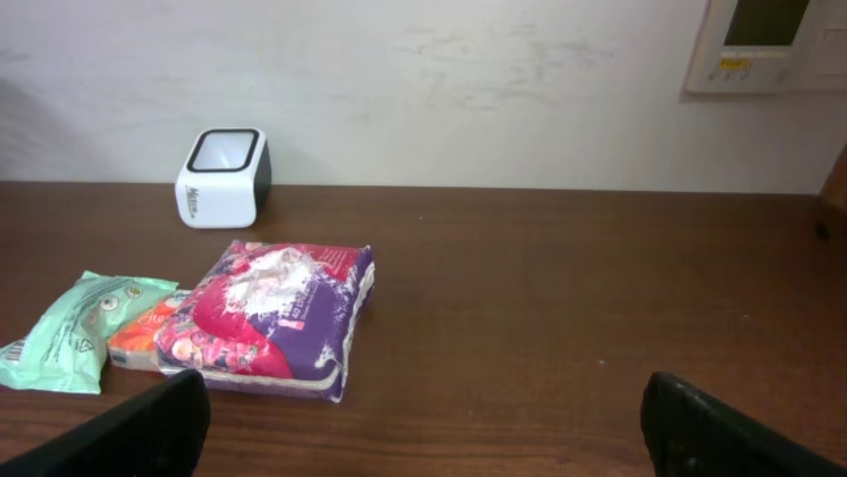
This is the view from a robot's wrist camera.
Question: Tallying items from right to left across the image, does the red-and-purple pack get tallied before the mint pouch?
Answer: yes

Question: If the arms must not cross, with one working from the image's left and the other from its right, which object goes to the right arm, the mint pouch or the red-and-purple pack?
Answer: the red-and-purple pack

